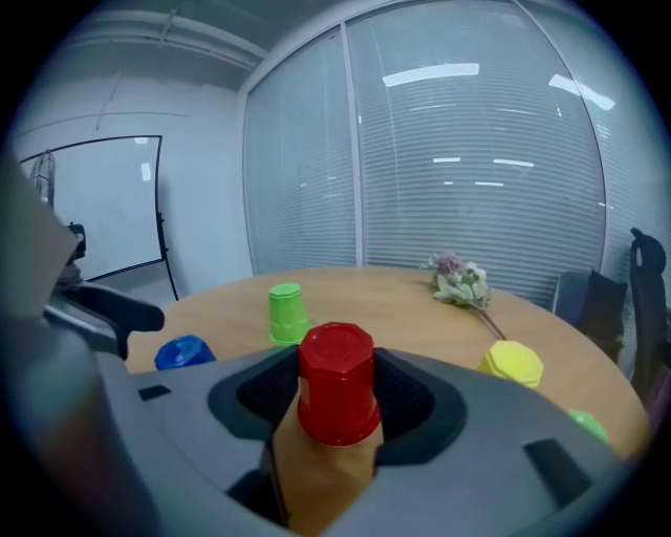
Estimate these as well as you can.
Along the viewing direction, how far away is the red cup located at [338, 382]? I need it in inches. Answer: 3.0 in.
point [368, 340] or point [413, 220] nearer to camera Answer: Point [368, 340].
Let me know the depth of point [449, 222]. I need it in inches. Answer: 20.0 in.
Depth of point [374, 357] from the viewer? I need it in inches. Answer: 3.6 in.
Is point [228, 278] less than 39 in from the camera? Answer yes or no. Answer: No.
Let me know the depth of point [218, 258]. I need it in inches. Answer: 46.8 in.
